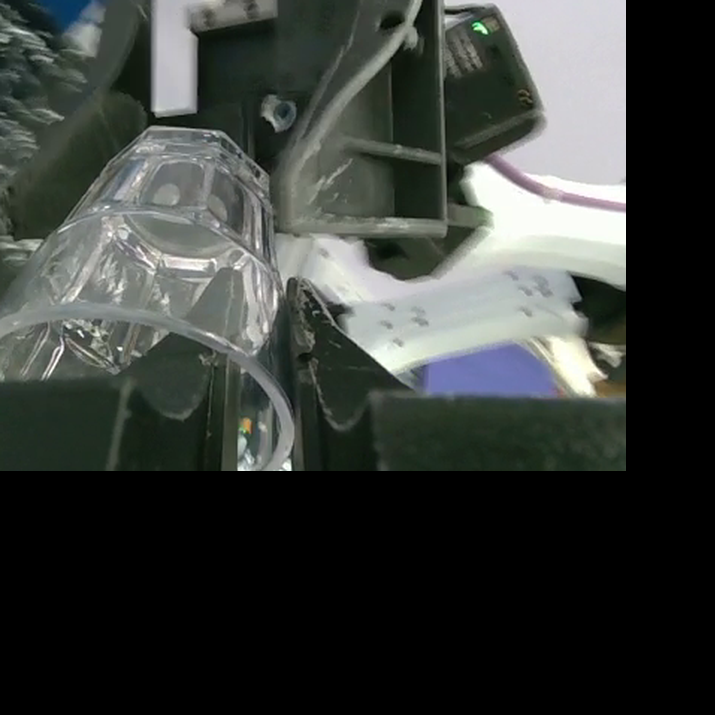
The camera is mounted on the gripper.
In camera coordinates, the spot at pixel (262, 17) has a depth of 227 millimeters.
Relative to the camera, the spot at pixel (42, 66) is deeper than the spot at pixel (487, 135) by 333 millimeters.
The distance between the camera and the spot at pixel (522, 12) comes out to 656 millimeters.
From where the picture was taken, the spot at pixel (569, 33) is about 660 millimeters away.
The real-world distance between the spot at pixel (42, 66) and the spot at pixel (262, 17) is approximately 480 millimeters.
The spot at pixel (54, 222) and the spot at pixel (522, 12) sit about 619 millimeters from each other.
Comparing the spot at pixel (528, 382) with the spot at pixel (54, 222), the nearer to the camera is the spot at pixel (54, 222).
